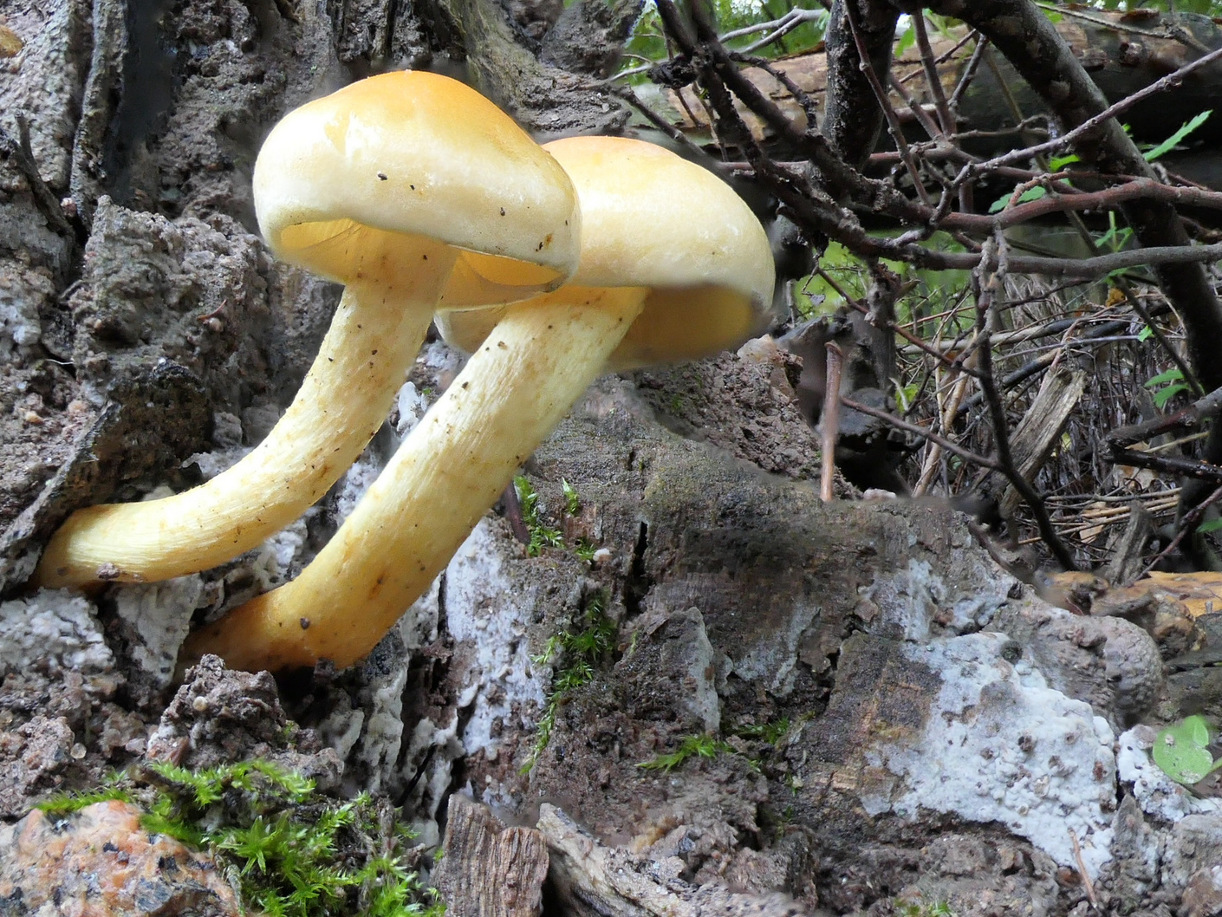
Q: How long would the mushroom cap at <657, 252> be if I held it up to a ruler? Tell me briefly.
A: 45 millimeters.
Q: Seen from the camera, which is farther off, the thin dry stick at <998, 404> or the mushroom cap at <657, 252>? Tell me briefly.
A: The farther one is the thin dry stick.
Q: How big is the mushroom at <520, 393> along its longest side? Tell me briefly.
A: I'd guess 96 millimeters.
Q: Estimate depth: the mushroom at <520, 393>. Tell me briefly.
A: The camera is 137 millimeters from the mushroom at <520, 393>.
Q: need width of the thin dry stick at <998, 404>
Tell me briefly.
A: It's about 3 millimeters across.
